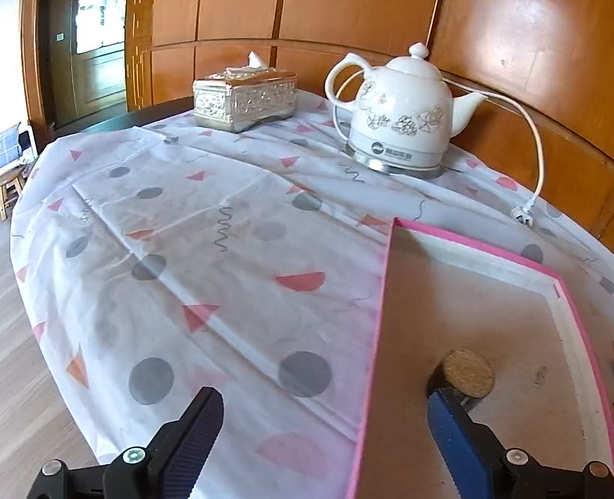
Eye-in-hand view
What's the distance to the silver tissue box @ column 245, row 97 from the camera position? Close to 48.5 cm.
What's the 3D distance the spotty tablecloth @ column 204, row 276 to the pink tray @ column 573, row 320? Close to 31.2 cm.
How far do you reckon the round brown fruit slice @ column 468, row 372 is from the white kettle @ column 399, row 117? approx 33.2 cm
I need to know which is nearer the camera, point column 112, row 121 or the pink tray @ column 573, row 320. The nearer one is the pink tray @ column 573, row 320.
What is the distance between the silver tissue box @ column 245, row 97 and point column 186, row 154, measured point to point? roughly 15.2 cm
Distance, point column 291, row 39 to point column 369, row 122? About 40.1 cm apart.
